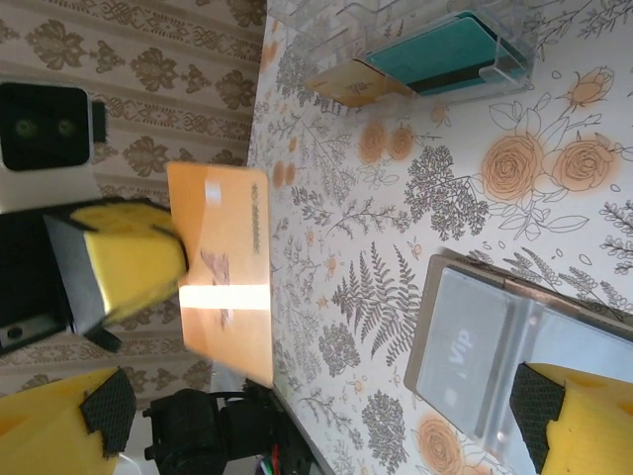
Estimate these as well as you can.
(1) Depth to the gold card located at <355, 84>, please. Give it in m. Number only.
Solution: 0.323
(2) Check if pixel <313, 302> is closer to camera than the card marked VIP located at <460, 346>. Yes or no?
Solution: No.
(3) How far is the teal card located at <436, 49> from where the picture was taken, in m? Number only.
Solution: 0.232
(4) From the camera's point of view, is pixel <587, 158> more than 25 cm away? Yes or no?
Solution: No.
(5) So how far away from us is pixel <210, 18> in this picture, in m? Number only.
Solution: 0.646
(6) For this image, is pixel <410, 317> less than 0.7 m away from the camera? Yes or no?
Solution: Yes.
